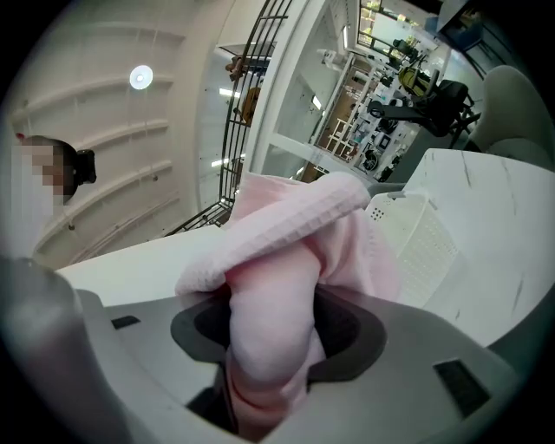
Work out how far point (281, 106) is from point (227, 103). Use m. About 3.93 m
Can you see whether point (217, 108) or point (169, 225) is farther from the camera? Point (169, 225)
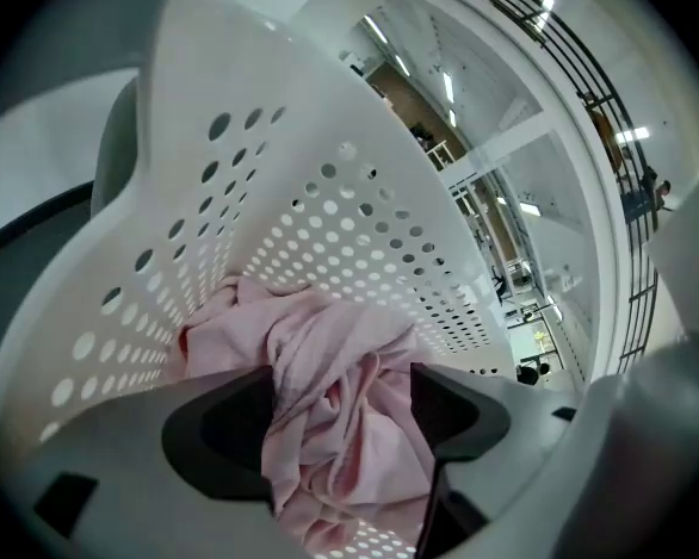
Work out how far point (478, 364) is from point (502, 367). Use m. About 0.03 m
